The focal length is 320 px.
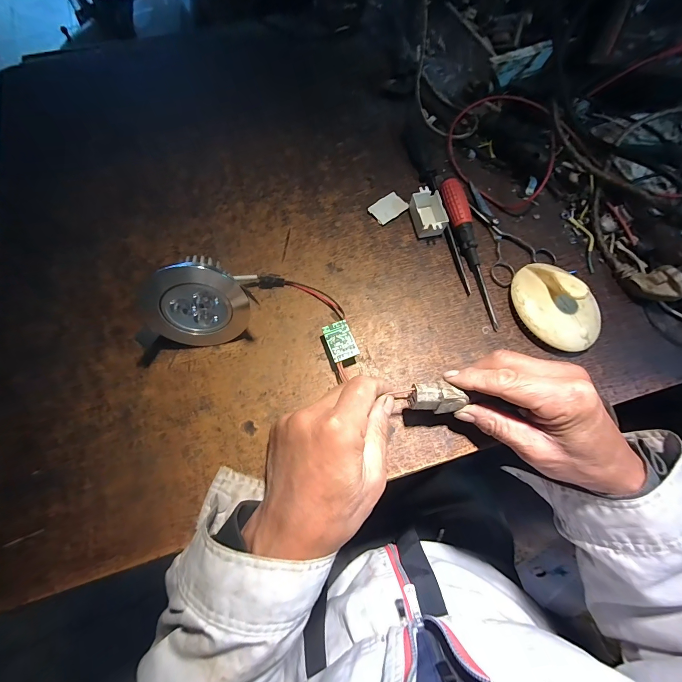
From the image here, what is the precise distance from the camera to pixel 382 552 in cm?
41.9

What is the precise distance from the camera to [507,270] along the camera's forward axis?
32.9 cm

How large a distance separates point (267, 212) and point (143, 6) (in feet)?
5.89

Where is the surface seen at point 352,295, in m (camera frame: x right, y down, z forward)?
(0.011, -0.045, 0.315)

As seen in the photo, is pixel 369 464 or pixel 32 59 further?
pixel 32 59

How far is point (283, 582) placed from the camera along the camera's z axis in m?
0.19

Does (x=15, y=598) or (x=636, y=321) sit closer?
(x=15, y=598)

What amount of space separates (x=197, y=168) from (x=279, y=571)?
0.39 m

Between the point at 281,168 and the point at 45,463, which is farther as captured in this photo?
the point at 281,168

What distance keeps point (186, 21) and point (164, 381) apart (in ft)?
6.43

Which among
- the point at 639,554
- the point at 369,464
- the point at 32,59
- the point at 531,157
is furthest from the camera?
the point at 32,59

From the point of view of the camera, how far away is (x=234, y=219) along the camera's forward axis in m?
0.34

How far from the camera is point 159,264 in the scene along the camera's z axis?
318 mm

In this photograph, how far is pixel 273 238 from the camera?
0.33 meters

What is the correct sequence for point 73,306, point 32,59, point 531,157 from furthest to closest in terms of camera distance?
1. point 32,59
2. point 531,157
3. point 73,306

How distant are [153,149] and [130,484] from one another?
356 millimetres

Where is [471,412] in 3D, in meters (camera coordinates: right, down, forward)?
(0.104, 0.058, 0.255)

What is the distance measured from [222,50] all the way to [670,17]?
513 millimetres

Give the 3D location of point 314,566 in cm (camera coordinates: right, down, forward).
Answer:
(-1.7, 14.0, 19.7)

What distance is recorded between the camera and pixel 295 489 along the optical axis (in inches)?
7.99

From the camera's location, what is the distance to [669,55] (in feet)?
1.09

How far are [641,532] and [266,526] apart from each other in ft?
0.89

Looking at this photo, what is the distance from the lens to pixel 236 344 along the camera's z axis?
0.964ft
